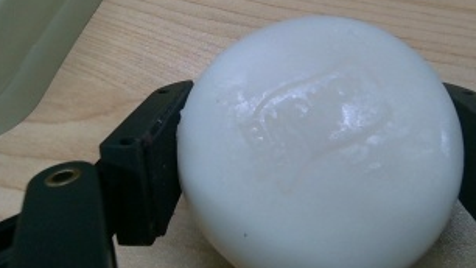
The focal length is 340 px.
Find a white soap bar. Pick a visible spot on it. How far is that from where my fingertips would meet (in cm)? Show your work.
Where the fingertips would meet: pixel (309, 111), depth: about 11.2 cm
White soap bar: pixel (321, 150), depth: about 6.8 cm
Forward = object depth - fingertip depth = 6.8 - 11.2 = -4.4 cm
Right of the fingertips: about -0.1 cm
Down from the fingertips: about 0.5 cm
Distance = sqrt(forward^2 + right^2 + down^2) = sqrt((-4.4)^2 + (-0.1)^2 + 0.5^2) = 4.4 cm
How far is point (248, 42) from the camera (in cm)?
8.2
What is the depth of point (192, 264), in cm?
9.6
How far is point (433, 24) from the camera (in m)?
0.13
